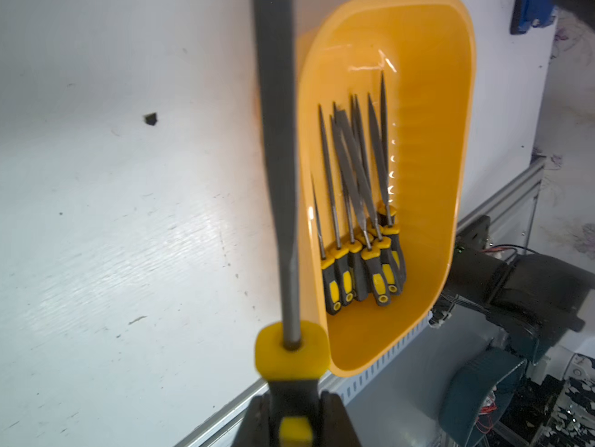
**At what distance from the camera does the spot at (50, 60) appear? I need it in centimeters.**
13.9 centimeters.

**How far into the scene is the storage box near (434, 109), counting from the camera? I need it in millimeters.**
250 millimeters.

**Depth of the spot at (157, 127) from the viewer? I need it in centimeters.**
17.1 centimeters.

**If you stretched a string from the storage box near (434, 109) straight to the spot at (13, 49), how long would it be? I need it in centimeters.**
26.0 centimeters.

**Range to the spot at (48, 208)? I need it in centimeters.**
15.2 centimeters.

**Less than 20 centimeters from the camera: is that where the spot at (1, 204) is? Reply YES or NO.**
YES.

